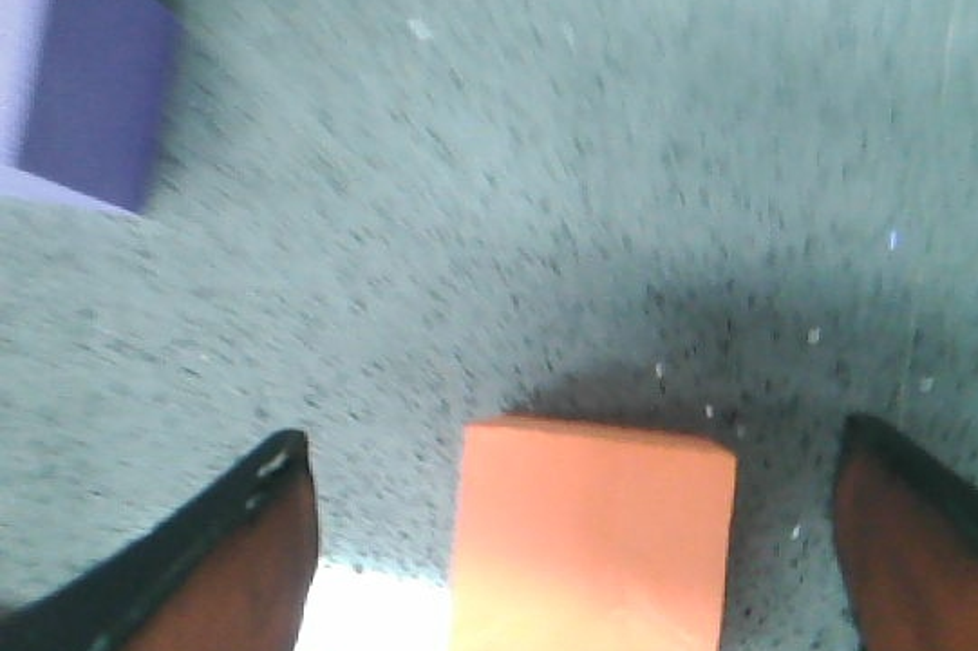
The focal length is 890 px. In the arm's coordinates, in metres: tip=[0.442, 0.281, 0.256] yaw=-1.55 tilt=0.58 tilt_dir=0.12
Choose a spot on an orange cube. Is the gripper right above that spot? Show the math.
Orange cube: pixel (588, 570)
Spot straight below the gripper: (616, 474)
Gap right in the picture ≈ -0.006 m
Gap up in the picture ≈ -0.019 m
Picture right, in the arm's axes = (cos(yaw), sin(yaw)) = (cos(-1.55), sin(-1.55)) = (0.021, -1.000)
Picture up, in the arm's axes = (-sin(yaw), cos(yaw)) = (1.000, 0.021)
Move = gap right × picture right + gap up × picture up = -0.006 × (0.021, -1.000) + (-0.019) × (1.000, 0.021) = (-0.019, 0.006) m
Target = tip + move = (0.442, 0.281) + (-0.019, 0.006) = (0.423, 0.287) m
Distance to move = √((-0.019)² + 0.006²) = 0.01992 m
Lined up (within 0.02 m)? 0.01992 < 0.02, so yes
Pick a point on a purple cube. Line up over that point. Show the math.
Purple cube: pixel (85, 40)
Spot straight below the gripper: (616, 474)
Gap right in the picture ≈ -0.127 m
Gap up in the picture ≈ 0.105 m
Picture right, in the arm's axes = (cos(yaw), sin(yaw)) = (cos(-1.55), sin(-1.55)) = (0.021, -1.000)
Picture up, in the arm's axes = (-sin(yaw), cos(yaw)) = (1.000, 0.021)
Move = gap right × picture right + gap up × picture up = -0.127 × (0.021, -1.000) + 0.105 × (1.000, 0.021) = (0.102, 0.129) m
Target = tip + move = (0.442, 0.281) + (0.102, 0.129) = (0.544, 0.410) m
Distance to move = √(0.102² + 0.129²) = 0.164 m
Lined up to begin with (within 0.02 m)? 0.164 ≥ 0.02, so no
